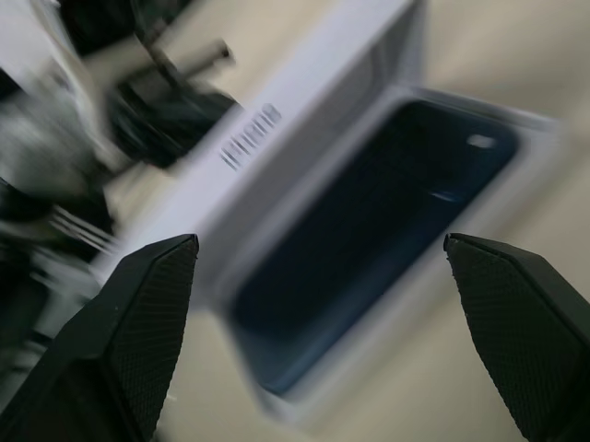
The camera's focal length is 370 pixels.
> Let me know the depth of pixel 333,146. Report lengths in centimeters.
Estimated at 22.1 cm.
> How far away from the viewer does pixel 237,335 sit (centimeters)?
Its depth is about 20.5 cm.
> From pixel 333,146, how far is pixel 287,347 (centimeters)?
I'd say 11.9 cm.
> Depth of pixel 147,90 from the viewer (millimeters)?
About 190 mm.
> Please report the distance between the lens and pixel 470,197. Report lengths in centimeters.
I'd estimate 15.9 cm.
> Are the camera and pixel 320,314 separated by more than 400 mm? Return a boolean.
False
